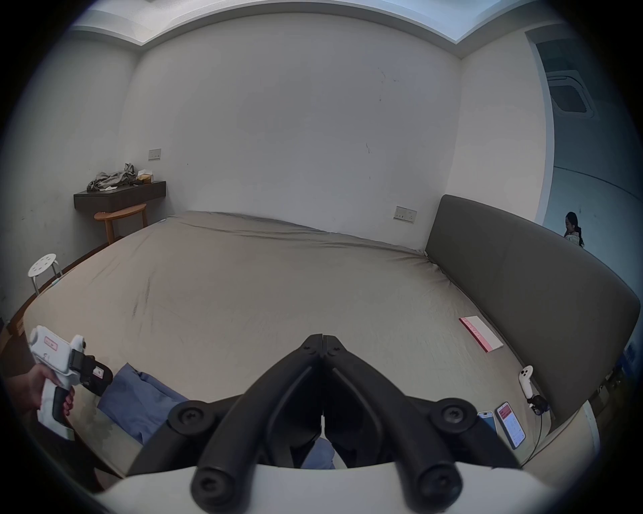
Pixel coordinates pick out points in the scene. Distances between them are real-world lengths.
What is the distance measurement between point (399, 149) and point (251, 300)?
1.326 meters

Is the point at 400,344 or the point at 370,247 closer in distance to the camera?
the point at 400,344

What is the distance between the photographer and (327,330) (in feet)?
1.704

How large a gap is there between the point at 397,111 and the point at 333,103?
45.6cm

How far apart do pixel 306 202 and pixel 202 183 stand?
0.866 metres

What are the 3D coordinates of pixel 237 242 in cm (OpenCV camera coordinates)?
(-44.2, -8.2, 94.4)

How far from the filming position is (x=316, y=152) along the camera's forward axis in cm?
117.3

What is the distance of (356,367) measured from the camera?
0.076 meters

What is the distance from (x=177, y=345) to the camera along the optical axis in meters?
0.344

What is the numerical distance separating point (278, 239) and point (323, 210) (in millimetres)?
439

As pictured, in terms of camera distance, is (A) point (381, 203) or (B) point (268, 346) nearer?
(B) point (268, 346)

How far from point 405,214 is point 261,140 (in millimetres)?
1184

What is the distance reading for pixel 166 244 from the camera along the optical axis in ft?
2.490

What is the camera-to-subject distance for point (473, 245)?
862 mm

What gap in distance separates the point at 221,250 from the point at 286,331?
1.828ft

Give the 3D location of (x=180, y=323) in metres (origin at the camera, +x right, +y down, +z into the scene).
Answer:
(-0.382, 0.179, 0.406)

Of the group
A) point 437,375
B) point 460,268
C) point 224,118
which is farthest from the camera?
point 224,118

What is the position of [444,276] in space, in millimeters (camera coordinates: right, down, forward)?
(793, 122, 1053)

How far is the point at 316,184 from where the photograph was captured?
1.265m

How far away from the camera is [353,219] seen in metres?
1.362

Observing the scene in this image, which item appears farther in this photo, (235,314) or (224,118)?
(224,118)

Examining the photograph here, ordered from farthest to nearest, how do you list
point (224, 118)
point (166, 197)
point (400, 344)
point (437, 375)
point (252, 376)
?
point (166, 197), point (224, 118), point (400, 344), point (437, 375), point (252, 376)

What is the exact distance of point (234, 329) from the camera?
44.8 centimetres
